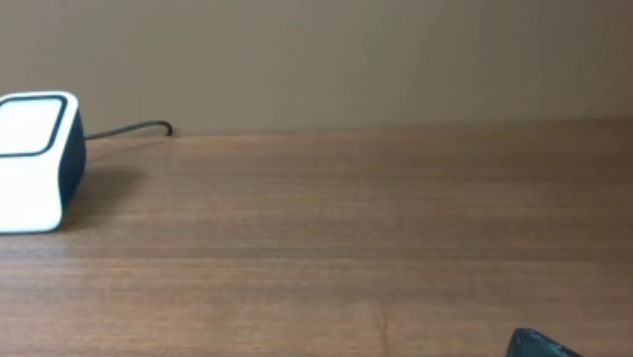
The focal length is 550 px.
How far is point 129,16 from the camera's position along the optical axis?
0.55m

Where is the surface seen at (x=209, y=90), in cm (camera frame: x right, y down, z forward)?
(-11.9, -9.7, 59.8)

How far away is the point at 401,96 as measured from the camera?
2.030 feet

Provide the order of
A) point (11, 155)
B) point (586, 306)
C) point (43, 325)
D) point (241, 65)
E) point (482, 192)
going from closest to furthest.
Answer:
1. point (43, 325)
2. point (586, 306)
3. point (11, 155)
4. point (482, 192)
5. point (241, 65)

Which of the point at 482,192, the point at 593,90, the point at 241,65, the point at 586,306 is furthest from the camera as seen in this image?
the point at 593,90

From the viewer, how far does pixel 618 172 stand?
54.1 centimetres

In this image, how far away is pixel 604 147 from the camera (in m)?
0.59

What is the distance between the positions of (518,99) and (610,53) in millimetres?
98

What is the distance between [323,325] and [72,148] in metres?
0.27

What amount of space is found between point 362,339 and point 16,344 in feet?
0.73

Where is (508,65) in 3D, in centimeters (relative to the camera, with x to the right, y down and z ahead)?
(20.0, -12.0, 61.1)

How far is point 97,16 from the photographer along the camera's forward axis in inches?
21.53

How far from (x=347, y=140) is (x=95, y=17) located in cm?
29.8

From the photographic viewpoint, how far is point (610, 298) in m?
0.39

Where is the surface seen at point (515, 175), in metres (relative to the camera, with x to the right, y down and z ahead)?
(0.180, -0.003, 0.537)

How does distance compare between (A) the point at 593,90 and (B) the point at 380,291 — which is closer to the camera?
(B) the point at 380,291

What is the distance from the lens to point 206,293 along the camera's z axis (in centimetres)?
38.5

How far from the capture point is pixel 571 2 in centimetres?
58.3

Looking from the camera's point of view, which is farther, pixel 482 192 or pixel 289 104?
pixel 289 104

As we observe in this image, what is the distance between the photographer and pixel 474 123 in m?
0.64

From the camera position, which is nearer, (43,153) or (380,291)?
(380,291)

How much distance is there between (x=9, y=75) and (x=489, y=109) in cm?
53.6

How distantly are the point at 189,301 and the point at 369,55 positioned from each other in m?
0.34
